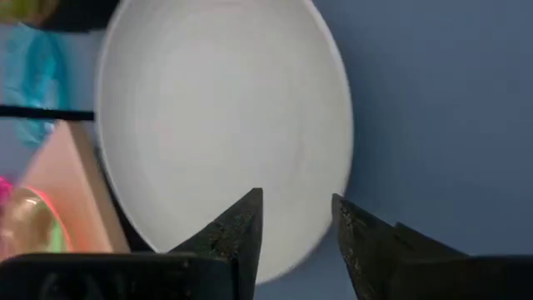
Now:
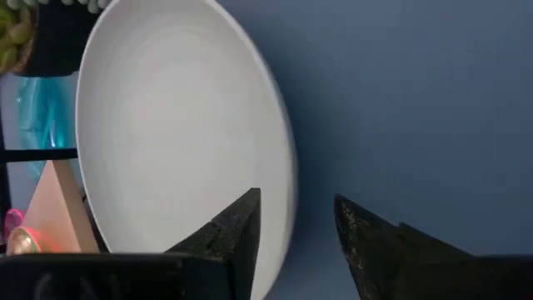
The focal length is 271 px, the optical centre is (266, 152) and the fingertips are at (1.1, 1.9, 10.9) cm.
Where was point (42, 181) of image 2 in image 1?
[51, 141]
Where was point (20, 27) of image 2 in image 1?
out of view
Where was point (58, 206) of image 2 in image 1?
[72, 168]
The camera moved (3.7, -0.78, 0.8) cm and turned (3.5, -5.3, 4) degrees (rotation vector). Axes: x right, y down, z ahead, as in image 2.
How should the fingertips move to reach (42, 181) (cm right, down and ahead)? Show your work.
Match in image 1: (51, 141)
Lens distortion: small
Without the rotation = (51, 141) rotated by (-3.5, 5.3, -4) degrees = (89, 171)
Disparity in x = 89 - 42 = 47 px
Pixels from centre = 89 - 266 = -177 px
Depth = (focal length * move right - pixels from centre * move ahead) / disparity = (271 * 3.7 - (-177) * 0.8) / 47 = (1002.7 - (-141.6)) / 47 = 1144.3 / 47 = 24.3 cm
Right of the camera: about -20.5 cm
Down from the camera: about 2.6 cm
Offset = (right, down, depth) - fingertips = (-20.5, 2.6, 24.3) - (1.1, 1.9, 10.9) = (-21.6, 0.7, 13.4) cm
Would the fingertips close on that exact spot? no
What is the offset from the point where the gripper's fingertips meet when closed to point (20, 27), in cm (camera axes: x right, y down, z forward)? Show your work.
Match in image 1: out of view, so can't triangulate
Depth: about 18.2 cm
Right of the camera: about -16.8 cm
Down from the camera: about -8.5 cm
Offset = (right, down, depth) - fingertips = (-16.8, -8.5, 18.2) - (1.1, 1.9, 10.9) = (-17.9, -10.4, 7.3) cm
Would the fingertips close on that exact spot? no
